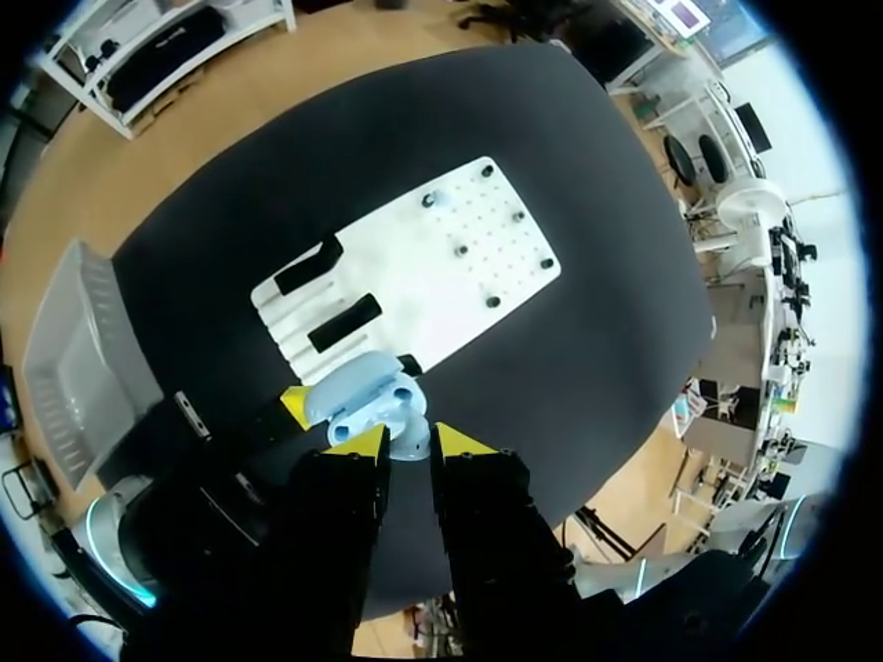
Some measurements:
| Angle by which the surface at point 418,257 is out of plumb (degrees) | 89° |
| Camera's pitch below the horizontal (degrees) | 77° |
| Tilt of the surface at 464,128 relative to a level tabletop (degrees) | 0° |
